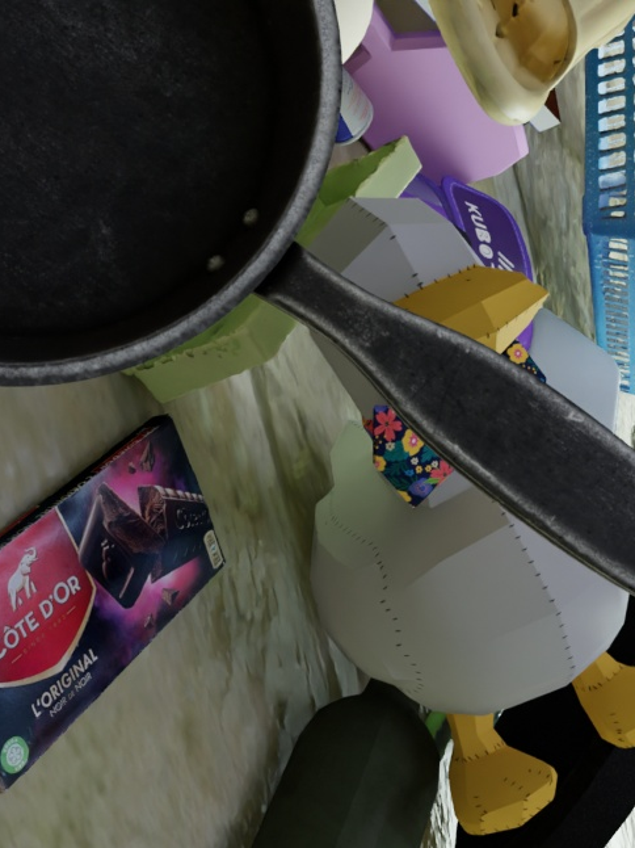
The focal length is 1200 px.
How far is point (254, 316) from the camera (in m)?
0.491
